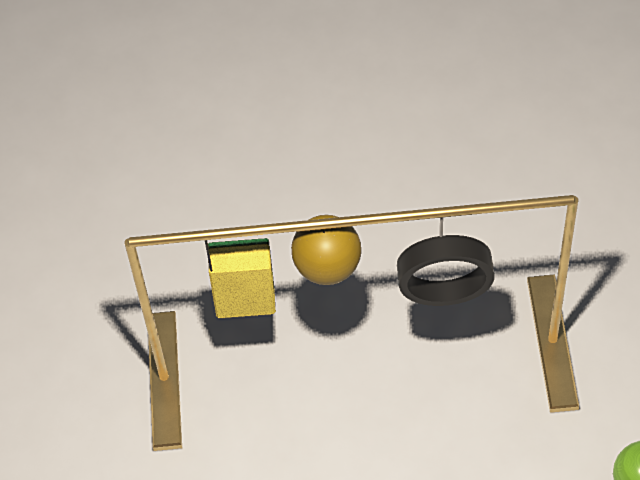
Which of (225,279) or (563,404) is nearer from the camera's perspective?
(225,279)

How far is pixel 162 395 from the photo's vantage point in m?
1.821

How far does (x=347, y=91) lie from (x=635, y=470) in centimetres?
58.8

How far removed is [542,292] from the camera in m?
1.867

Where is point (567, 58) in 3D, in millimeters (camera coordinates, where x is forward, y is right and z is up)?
(2047, 292, 214)

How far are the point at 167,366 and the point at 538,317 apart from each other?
39.8 centimetres

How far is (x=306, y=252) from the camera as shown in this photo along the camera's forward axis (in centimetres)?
162.1

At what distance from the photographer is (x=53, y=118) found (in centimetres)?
203.3

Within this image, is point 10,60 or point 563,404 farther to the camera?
point 10,60

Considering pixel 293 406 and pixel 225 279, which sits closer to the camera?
pixel 225 279

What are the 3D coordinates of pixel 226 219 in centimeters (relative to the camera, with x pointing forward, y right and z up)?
(194.8, -10.5, 2.3)

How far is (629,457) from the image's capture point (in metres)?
1.713

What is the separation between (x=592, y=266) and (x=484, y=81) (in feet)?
0.906

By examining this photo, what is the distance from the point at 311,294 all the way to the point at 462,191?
0.214m

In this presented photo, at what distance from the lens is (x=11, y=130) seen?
2.026 metres

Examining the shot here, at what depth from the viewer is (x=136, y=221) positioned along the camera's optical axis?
1.952 m

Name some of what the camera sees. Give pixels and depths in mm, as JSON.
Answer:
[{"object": "sponge", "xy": [242, 278], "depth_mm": 1672}]

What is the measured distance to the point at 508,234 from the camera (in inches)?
75.65
